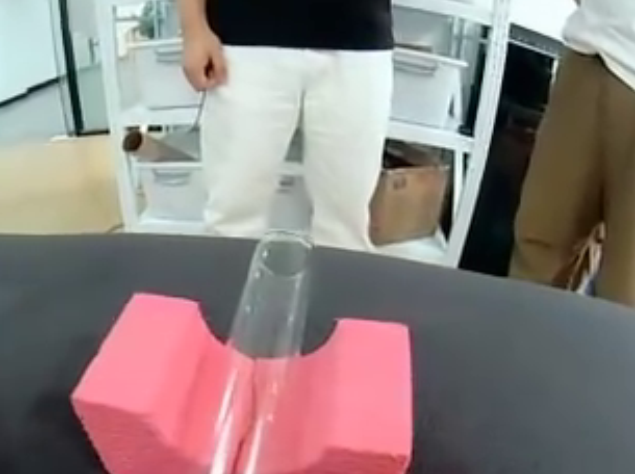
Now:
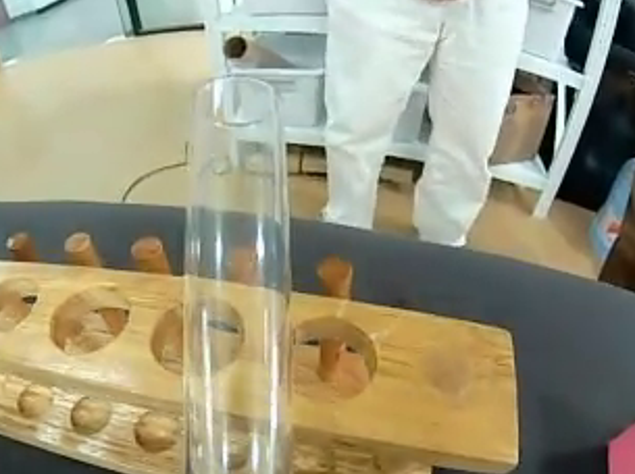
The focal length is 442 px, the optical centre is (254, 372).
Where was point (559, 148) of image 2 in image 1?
[456, 217]
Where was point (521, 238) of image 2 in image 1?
hidden
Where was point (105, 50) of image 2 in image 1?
[48, 148]
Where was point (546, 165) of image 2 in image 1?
[447, 238]
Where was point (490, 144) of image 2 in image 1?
[366, 212]
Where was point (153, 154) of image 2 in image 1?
hidden
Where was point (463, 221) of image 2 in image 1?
hidden
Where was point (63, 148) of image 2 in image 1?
out of view
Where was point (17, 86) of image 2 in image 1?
out of view
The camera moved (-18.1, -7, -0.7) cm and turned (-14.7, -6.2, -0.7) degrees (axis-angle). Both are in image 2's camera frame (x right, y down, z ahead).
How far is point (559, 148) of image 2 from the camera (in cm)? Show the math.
Match in image 1: (456, 217)
Lens distortion: too large to triangulate
Depth ≈ 102.9 cm
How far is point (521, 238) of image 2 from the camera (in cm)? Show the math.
Match in image 1: hidden, so can't triangulate
Depth ≈ 122.1 cm
